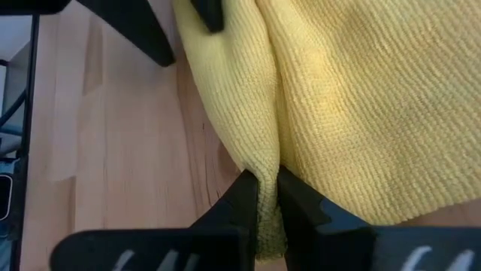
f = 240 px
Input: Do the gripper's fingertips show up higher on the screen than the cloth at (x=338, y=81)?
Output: No.
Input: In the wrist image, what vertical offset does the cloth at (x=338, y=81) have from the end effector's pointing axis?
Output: Up 1.6 inches.
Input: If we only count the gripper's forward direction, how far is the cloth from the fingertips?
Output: 0.3 inches.
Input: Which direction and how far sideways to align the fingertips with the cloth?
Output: Right 1.1 inches.
